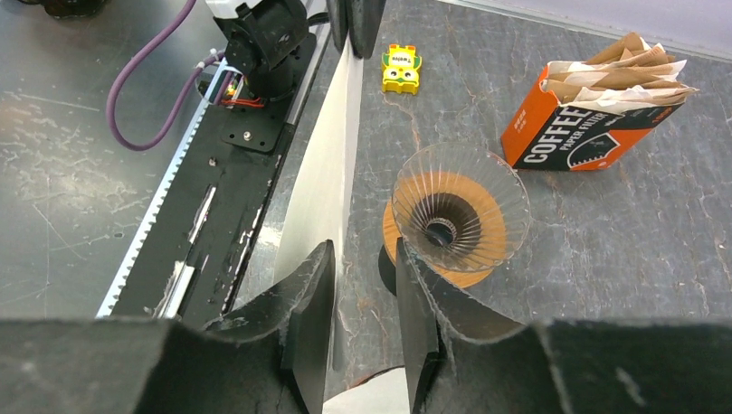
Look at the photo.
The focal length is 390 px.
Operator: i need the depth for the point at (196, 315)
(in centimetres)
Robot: about 42.0 centimetres
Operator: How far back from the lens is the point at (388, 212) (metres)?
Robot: about 0.319 metres
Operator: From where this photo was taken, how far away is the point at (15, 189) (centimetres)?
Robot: about 45.8 centimetres
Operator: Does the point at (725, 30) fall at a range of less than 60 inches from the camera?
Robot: yes
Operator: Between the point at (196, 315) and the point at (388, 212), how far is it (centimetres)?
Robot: about 25.0 centimetres
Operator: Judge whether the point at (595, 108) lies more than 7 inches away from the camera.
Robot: yes
